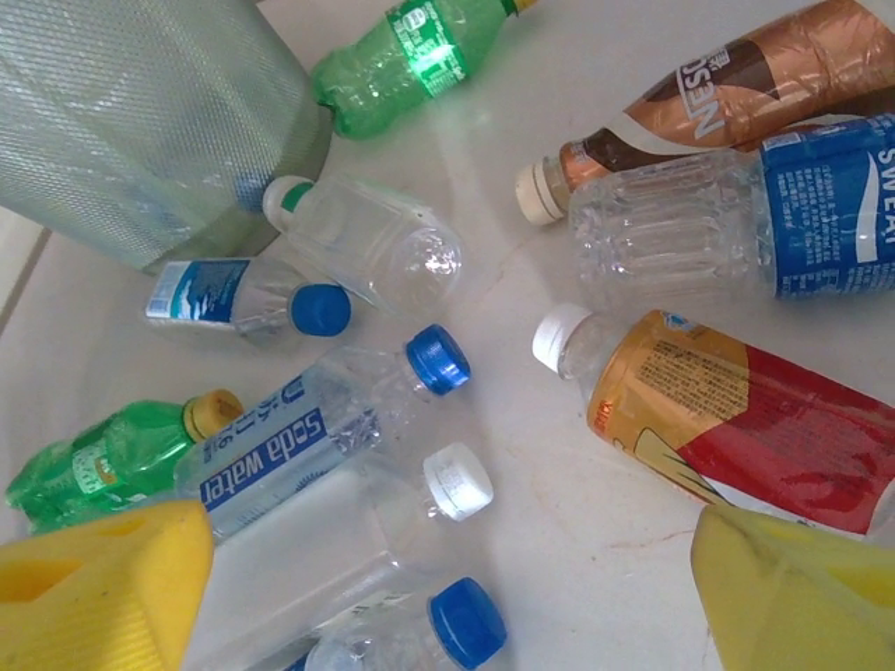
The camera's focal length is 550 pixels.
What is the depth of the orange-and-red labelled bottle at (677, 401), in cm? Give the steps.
Actual size ≈ 12.6 cm
Edges: (534, 341), (885, 489)
Apparent size = √((885 - 534)² + (489 - 341)²) = 381 px
Depth = focal length · actual size / apparent size = 550 · 12.6 / 381 = 18.2 cm
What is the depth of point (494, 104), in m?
0.364
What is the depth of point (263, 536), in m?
0.251
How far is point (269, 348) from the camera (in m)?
0.369
